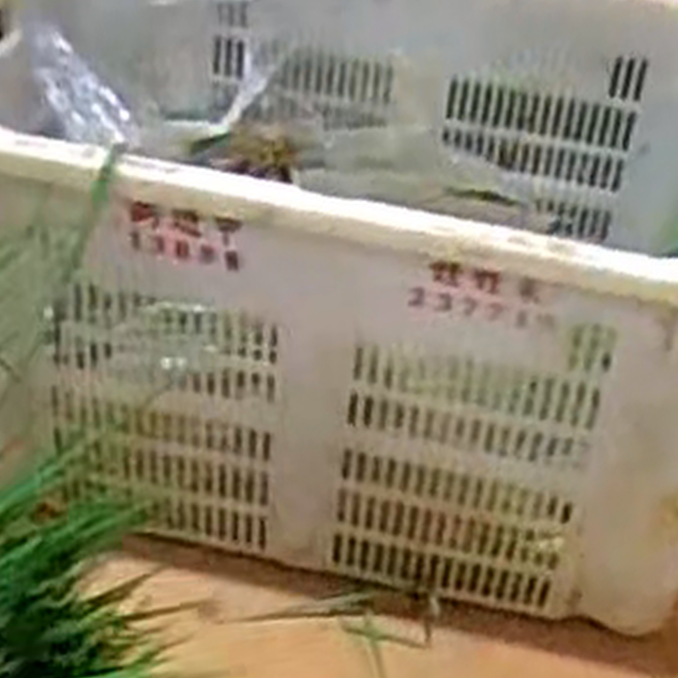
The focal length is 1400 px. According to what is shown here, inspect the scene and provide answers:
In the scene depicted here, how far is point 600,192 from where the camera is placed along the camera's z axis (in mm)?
1311

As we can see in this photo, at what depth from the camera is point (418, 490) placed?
3.316ft

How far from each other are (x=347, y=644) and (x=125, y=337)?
0.290 metres

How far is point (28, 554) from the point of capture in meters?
1.097

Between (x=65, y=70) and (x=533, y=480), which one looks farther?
(x=65, y=70)

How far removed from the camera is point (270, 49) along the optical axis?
1267 mm

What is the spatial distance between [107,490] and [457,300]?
0.334 m

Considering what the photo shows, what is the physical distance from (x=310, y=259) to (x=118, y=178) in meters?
0.133

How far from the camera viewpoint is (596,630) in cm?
106.9

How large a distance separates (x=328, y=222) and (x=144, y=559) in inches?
13.79

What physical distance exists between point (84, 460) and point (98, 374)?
76 millimetres

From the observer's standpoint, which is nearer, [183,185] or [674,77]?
[183,185]

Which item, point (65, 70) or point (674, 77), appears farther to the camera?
point (674, 77)

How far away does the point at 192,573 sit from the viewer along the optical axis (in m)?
1.091

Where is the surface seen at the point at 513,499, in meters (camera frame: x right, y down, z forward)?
(0.124, 0.115, 0.995)

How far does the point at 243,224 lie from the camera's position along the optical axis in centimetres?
91.2

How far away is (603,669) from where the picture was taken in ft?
3.466

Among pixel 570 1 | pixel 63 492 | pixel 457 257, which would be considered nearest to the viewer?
pixel 457 257

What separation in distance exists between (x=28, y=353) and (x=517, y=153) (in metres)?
0.505

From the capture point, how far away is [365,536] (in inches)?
41.47

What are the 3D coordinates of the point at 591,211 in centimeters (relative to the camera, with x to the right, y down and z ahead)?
(23.8, -12.0, 133.0)

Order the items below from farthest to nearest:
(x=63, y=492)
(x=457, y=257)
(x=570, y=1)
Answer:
(x=570, y=1) → (x=63, y=492) → (x=457, y=257)

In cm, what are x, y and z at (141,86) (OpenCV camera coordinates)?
(-18.4, -23.5, 133.5)
